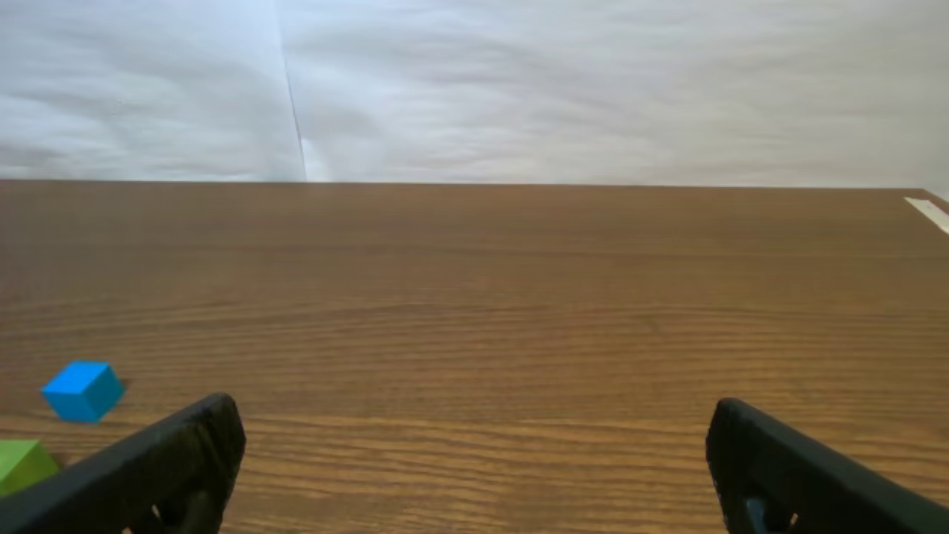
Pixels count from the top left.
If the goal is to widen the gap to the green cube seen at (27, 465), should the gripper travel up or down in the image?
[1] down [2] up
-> 2
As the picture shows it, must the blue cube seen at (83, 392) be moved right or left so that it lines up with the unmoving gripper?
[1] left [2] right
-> 2
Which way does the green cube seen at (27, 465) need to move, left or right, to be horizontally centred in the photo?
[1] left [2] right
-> 2
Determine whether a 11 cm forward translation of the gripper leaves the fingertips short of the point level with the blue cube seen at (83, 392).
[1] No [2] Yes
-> 2
